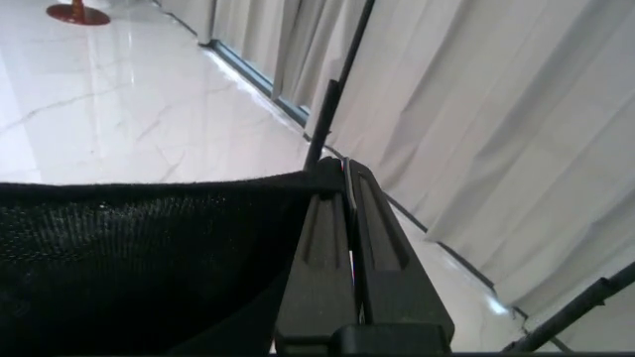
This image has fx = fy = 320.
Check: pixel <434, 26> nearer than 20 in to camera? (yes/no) No
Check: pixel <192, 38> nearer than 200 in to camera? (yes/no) Yes
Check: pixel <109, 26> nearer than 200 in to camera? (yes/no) Yes
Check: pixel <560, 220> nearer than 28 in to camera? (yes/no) No
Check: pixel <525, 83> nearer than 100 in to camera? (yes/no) Yes
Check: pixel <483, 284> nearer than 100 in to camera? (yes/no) Yes
